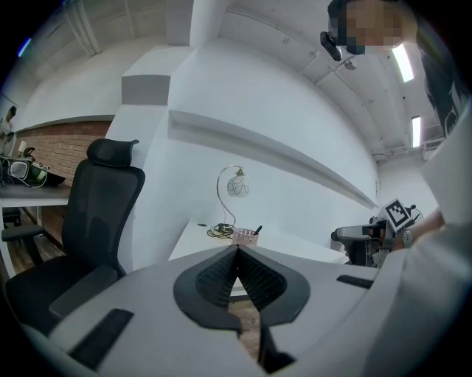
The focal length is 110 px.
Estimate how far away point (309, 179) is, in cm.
113.9
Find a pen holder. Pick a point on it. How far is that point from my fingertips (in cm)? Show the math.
Where the fingertips would meet: pixel (243, 239), depth ≈ 11.0 cm
Pen holder: pixel (241, 235), depth ≈ 33.4 cm
Ahead = object depth - fingertip depth = 33.4 - 11.0 = 22.4 cm
Right of the fingertips ≈ 0.9 cm
Down from the fingertips ≈ 9.7 cm
Straight-line distance = sqrt(ahead^2 + right^2 + down^2) = sqrt(22.4^2 + 0.9^2 + 9.7^2) = 24.4 cm
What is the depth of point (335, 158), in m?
1.122
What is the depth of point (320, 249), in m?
0.502
